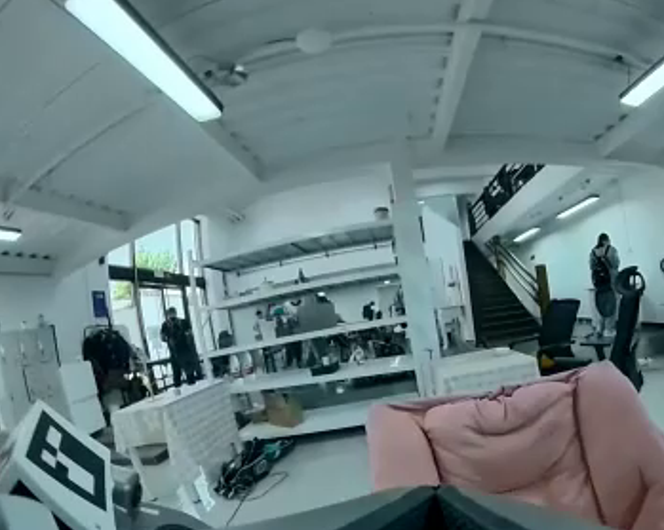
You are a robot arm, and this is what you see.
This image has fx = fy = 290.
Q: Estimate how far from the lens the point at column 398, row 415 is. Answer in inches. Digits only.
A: 21.9
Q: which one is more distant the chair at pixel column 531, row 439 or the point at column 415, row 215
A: point at column 415, row 215
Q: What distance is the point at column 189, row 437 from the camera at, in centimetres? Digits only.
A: 190.8
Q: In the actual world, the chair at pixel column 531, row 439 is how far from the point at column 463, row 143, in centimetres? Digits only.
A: 315.2
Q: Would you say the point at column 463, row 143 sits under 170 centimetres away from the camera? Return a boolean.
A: false
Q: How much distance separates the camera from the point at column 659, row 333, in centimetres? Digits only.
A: 197.7
